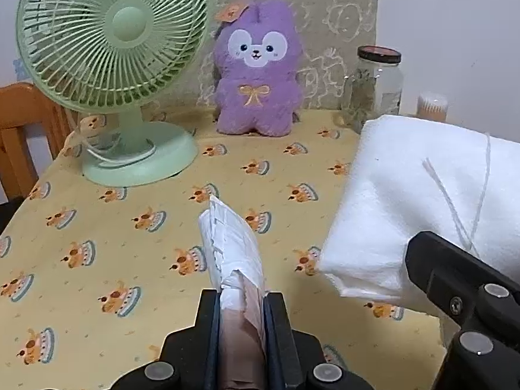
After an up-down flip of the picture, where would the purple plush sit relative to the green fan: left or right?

right

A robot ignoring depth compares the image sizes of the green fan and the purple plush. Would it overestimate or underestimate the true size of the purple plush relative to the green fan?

underestimate

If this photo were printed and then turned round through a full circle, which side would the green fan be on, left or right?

left

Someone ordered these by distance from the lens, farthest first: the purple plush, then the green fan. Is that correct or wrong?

correct

